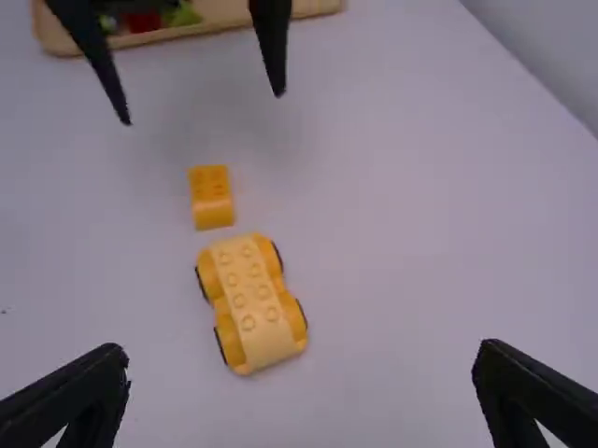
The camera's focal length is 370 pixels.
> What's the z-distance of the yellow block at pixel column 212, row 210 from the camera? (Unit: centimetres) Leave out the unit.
29.6
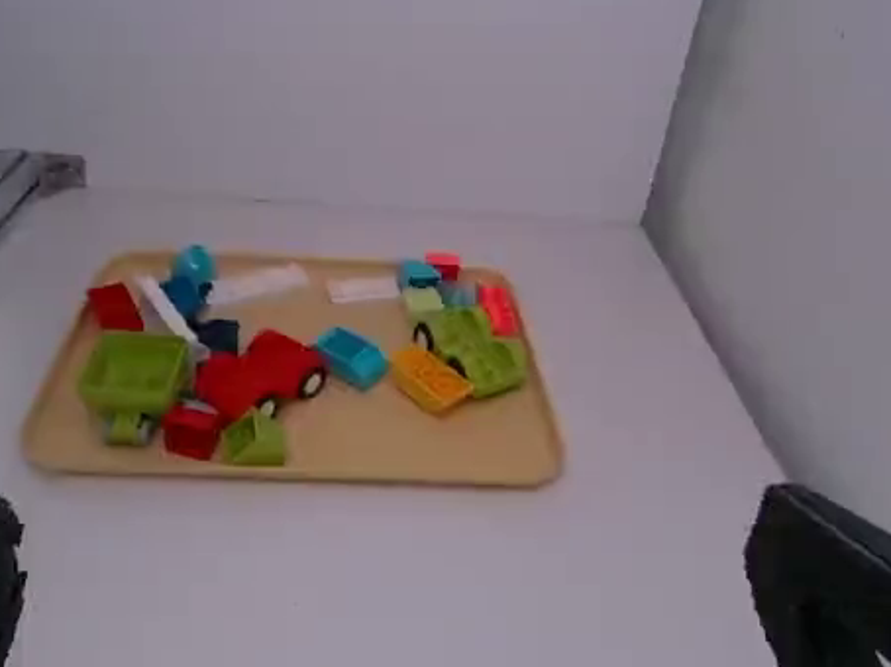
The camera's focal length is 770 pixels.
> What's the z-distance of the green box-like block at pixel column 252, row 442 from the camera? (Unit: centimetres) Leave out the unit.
51.2
